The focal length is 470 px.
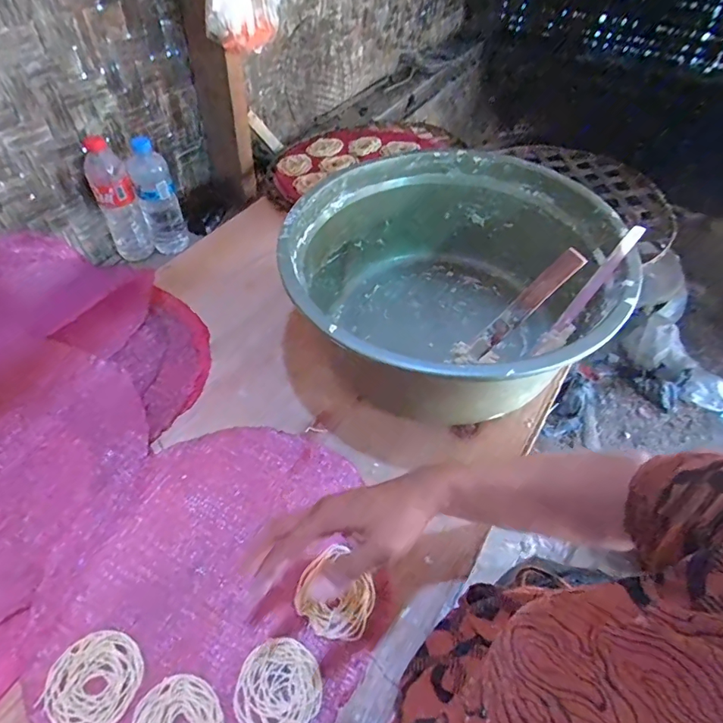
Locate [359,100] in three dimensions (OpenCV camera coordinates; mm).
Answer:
(-6, -801, 1441)

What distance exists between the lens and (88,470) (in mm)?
555

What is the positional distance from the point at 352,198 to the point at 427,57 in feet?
4.040

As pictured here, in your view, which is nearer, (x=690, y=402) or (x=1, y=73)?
(x=1, y=73)

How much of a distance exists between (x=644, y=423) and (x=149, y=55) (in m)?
1.828

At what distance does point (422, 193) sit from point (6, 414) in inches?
25.79

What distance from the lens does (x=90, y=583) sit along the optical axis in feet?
1.563

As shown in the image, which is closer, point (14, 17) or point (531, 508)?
point (531, 508)

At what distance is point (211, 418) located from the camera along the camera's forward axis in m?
0.613

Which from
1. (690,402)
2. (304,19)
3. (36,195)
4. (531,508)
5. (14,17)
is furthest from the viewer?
(690,402)

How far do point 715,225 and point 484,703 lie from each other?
1.834 meters

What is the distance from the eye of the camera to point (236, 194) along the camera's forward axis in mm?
1111

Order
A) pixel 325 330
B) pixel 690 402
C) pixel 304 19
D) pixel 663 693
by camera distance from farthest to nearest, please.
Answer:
1. pixel 690 402
2. pixel 304 19
3. pixel 325 330
4. pixel 663 693

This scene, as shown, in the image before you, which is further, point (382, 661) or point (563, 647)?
point (382, 661)

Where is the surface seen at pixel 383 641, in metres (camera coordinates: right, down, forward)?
(0.021, 0.272, 0.456)

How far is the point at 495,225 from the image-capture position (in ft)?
2.448

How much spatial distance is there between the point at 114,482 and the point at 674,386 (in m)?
1.914

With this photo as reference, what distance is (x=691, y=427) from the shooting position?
170.6cm

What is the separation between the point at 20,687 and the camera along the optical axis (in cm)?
42.2

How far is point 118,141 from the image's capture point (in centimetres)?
87.1

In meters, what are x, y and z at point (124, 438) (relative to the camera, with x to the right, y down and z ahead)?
(-0.292, 0.095, 0.580)

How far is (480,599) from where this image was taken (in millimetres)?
429

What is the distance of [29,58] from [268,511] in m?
0.757
